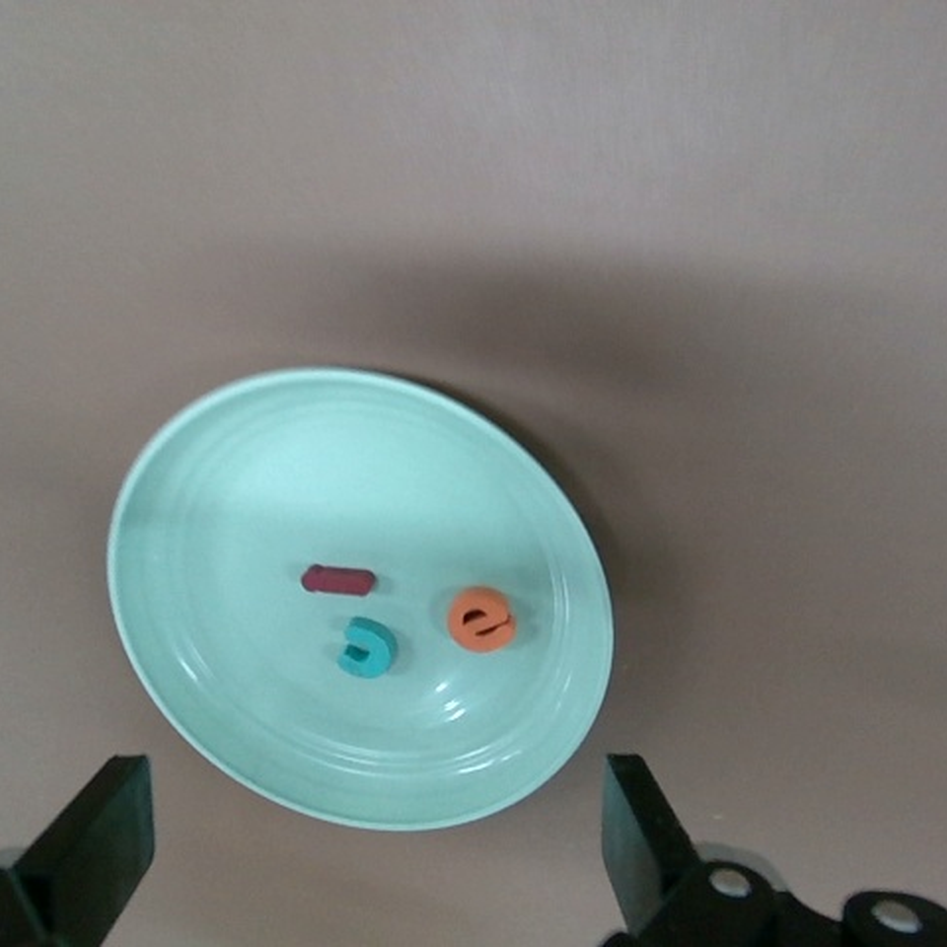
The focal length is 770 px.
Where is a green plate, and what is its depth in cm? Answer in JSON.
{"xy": [225, 494], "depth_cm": 30.0}
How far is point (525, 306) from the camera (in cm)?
25.9
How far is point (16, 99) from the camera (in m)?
0.268
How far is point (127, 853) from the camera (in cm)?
13.7
